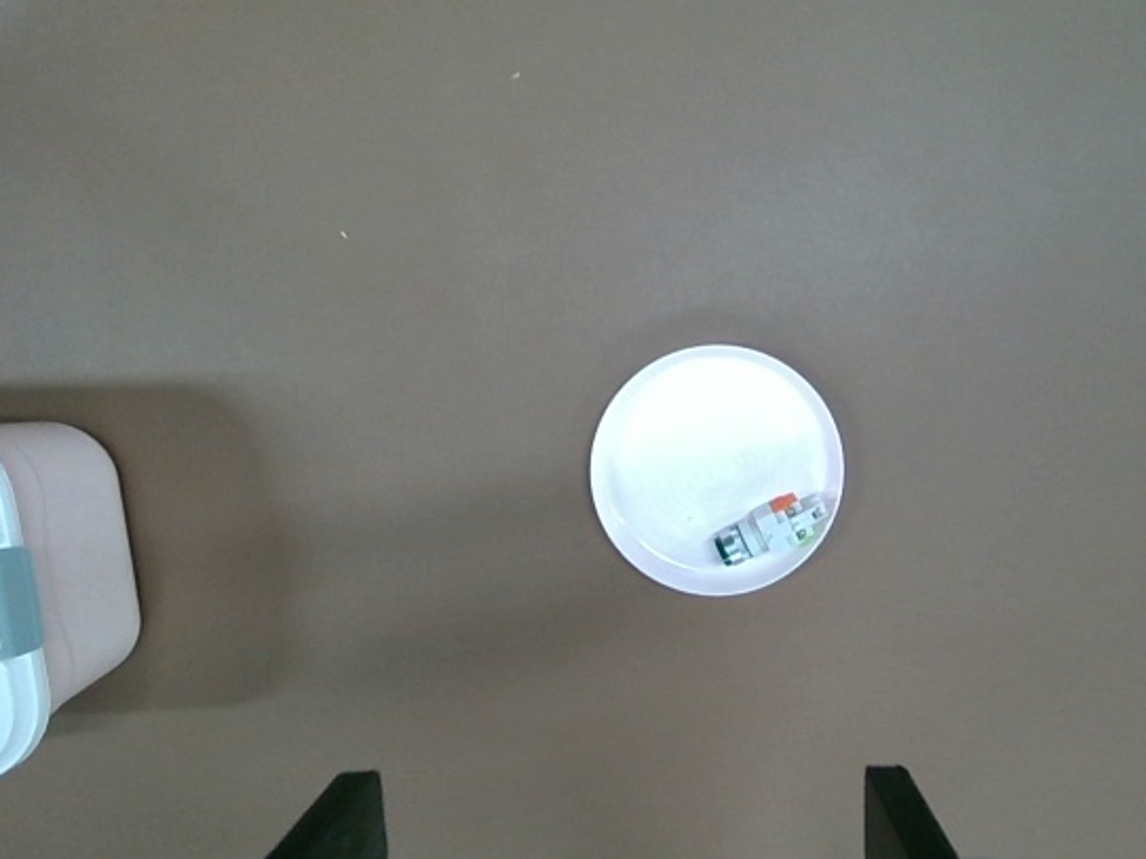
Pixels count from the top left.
Seen from the camera, the white plate lies at a depth of 60 cm.
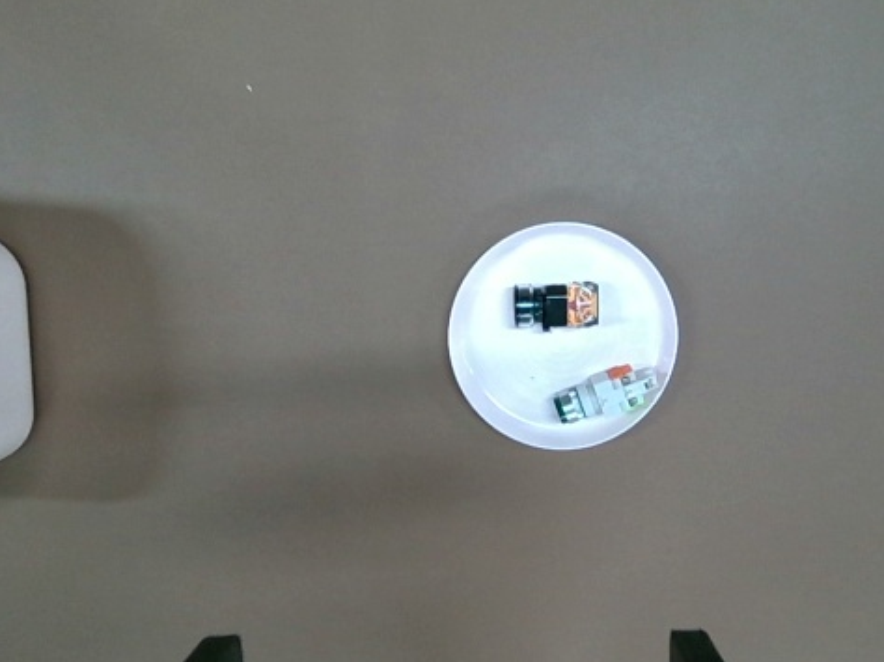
Seen from the camera, the white plate lies at a depth of 60 cm.
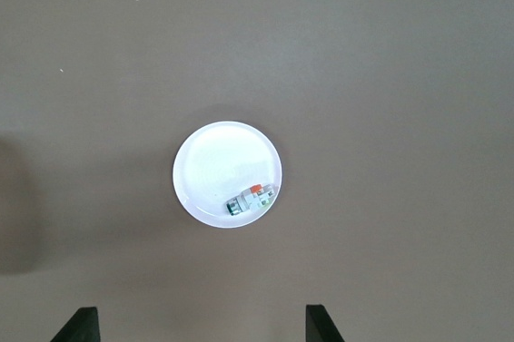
Seen from the camera, the pink plate lies at a depth of 60 cm.
